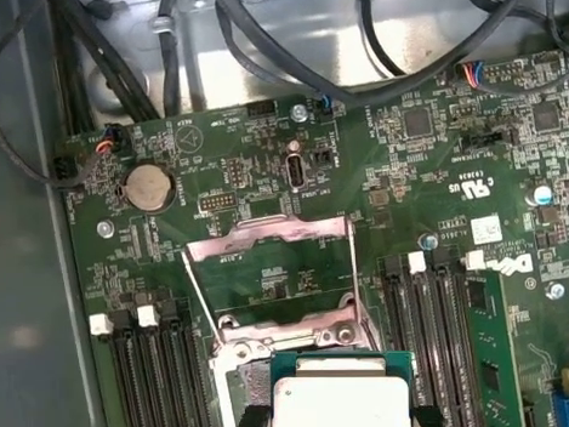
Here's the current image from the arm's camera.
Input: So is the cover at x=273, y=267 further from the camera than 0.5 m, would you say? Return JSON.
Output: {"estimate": false}
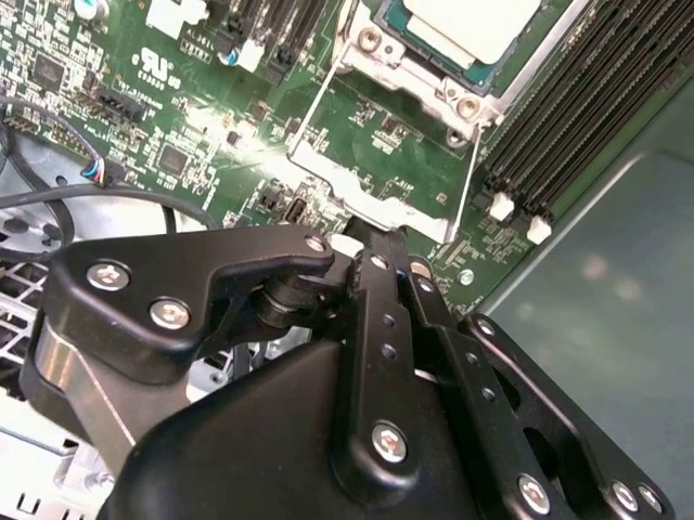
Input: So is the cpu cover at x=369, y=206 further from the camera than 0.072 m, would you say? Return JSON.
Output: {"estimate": true}
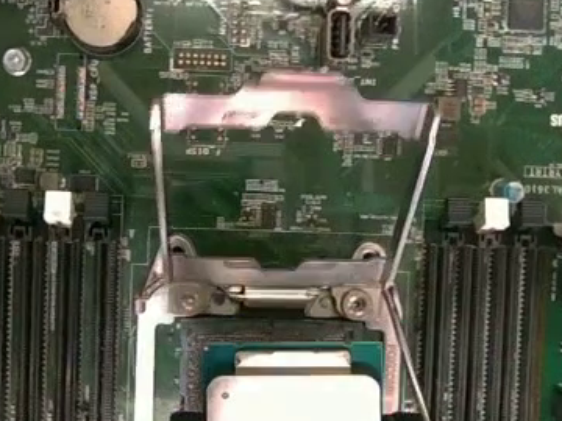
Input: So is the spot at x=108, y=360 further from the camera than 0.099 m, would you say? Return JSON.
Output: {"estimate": true}
